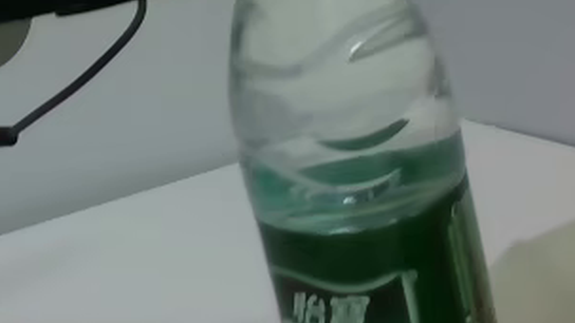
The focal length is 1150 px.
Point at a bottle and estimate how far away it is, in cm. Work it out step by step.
Pixel: (344, 118)
Edges: (262, 238), (469, 198)
Size in the image = √((469 - 262)² + (238 - 198)²) = 211 px
True size ≈ 5.5 cm
Depth = focal length × true size / size in the image = 1150 × 5.5 / 211 = 30.0 cm
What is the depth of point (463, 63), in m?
0.84
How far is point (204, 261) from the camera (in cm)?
67.1
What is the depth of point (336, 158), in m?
0.29
